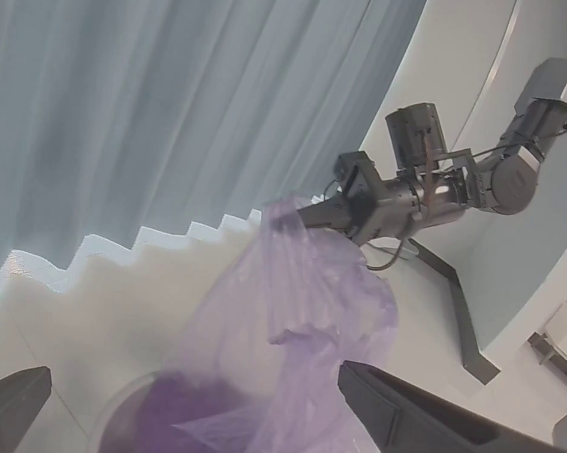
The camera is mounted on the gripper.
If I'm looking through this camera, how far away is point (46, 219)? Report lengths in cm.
50.9 centimeters
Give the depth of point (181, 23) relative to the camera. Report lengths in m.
0.527 meters
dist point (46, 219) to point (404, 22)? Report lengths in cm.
197.0 centimeters
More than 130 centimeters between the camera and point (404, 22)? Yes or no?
yes
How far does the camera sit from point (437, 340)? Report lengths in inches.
51.1 inches
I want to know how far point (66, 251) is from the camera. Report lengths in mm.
551 millimeters
